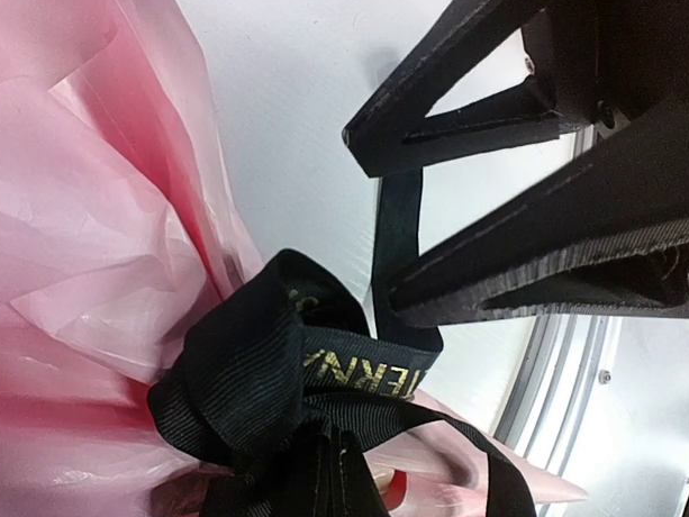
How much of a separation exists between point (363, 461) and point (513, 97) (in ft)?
0.353

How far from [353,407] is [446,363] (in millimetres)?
117

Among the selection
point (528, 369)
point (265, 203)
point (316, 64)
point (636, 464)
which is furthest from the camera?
point (636, 464)

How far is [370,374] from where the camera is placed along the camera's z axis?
3.51 inches

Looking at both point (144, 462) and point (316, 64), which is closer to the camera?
point (144, 462)

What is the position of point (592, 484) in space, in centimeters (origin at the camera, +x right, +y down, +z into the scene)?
(19.7, 17.9, 22.2)

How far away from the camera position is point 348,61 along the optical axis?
19.4cm

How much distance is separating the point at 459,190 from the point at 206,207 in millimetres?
168

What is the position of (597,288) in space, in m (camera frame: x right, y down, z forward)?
(0.054, 0.007, 0.070)

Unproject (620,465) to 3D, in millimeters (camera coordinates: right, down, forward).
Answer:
(247, 185, 245)

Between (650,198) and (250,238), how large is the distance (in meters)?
0.141

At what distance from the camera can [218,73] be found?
0.160 metres

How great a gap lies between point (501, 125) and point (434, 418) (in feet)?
0.275

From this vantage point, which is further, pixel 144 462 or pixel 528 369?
pixel 528 369

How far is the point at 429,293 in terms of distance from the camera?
0.061 metres

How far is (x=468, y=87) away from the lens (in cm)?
23.5

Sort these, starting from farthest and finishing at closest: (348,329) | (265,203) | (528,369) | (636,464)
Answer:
(636,464) > (528,369) > (265,203) > (348,329)

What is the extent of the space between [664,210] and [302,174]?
15.1 centimetres

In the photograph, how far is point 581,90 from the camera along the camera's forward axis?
3.51 inches

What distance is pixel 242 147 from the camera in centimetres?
16.0

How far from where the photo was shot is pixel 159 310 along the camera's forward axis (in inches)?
2.71

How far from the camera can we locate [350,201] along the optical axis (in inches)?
7.06

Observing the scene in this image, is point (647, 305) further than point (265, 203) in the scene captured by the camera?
No
